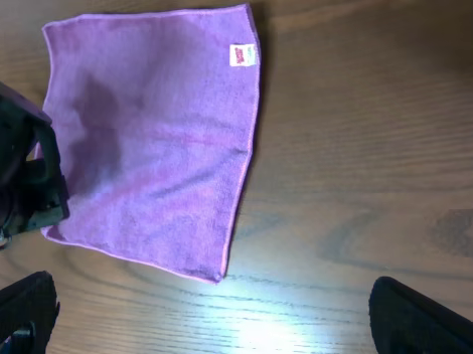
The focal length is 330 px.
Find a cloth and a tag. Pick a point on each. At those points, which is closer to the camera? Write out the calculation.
Cloth: at (151, 102), depth ≈ 38.1 cm
Tag: at (241, 51), depth ≈ 33.6 cm
Compare the depths: 33.6 < 38.1
Closer: tag
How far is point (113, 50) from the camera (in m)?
0.406
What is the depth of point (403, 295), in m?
0.078
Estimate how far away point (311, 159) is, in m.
0.307
